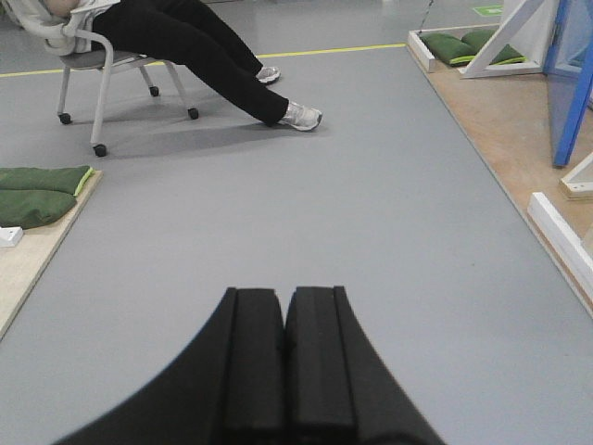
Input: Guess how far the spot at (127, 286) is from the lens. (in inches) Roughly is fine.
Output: 55 in
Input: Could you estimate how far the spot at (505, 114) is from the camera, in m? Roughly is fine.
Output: 2.06 m
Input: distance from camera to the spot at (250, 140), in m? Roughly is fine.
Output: 2.10 m
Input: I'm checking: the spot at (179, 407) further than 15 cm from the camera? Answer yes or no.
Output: no
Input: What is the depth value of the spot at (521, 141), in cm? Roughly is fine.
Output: 186 cm
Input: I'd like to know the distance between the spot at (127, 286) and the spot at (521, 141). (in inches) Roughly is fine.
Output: 62 in
